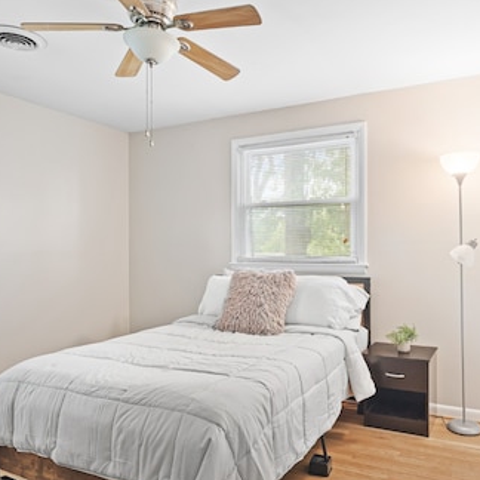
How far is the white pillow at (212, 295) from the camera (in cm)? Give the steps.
Opposite edges: (222, 274), (207, 316)
Actual span ≈ 35.7 cm
Apparent span = sqrt((222 - 207)^2 + (316 - 274)^2) = 45 px
Focal length ≈ 470 px
Depth = focal length * actual span / apparent span = 470 * 35.7 / 45 = 372.9 cm
